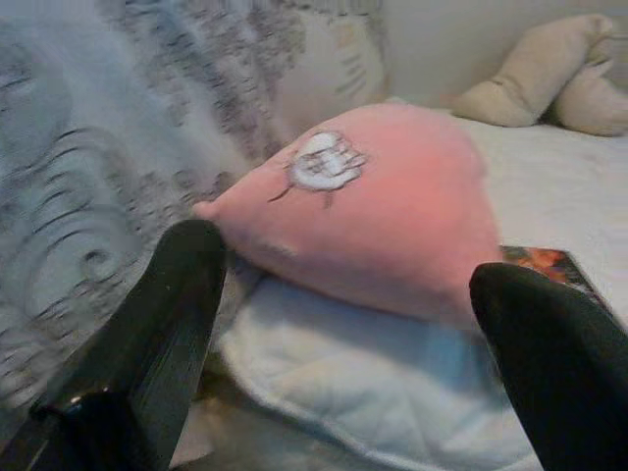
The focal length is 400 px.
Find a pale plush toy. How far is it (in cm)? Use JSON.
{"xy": [369, 213], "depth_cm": 33.9}
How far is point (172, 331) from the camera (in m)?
0.068
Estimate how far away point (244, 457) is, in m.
0.411
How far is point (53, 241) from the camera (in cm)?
24.2
